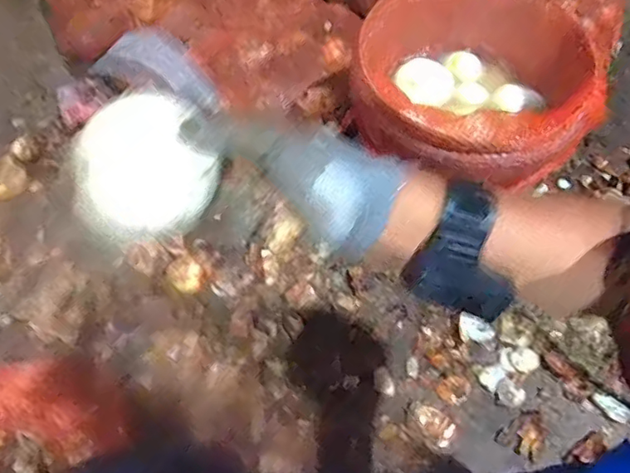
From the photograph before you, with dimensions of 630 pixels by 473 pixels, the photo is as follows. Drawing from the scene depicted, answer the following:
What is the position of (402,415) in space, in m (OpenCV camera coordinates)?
(0.133, 0.266, 0.811)

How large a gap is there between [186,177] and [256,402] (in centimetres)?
56.4

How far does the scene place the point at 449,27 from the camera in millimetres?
803

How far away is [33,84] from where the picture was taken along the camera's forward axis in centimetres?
119.9

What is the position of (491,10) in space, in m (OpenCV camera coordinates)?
(0.253, -0.322, 0.752)

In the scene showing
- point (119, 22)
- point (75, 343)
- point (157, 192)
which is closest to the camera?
point (157, 192)

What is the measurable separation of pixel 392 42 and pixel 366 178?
577mm

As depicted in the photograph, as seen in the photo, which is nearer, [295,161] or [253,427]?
[295,161]

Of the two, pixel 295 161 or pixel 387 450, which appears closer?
pixel 295 161

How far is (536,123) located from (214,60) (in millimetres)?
594

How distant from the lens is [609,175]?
0.96 meters

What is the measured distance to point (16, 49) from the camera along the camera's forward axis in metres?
1.21

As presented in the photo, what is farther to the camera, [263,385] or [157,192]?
[263,385]

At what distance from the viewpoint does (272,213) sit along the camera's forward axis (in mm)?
354

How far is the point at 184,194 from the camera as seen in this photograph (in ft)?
1.11

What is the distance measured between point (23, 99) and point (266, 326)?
72.3 centimetres

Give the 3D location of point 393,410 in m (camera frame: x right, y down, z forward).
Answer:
(0.120, 0.259, 0.815)

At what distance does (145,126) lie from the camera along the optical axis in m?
0.33

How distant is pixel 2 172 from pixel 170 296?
0.38 meters

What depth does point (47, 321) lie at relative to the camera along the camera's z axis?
89.9cm

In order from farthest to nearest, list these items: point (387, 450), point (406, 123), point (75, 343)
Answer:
point (75, 343), point (387, 450), point (406, 123)

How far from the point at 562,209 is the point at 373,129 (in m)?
0.35

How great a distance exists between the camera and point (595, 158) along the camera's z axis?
984 mm
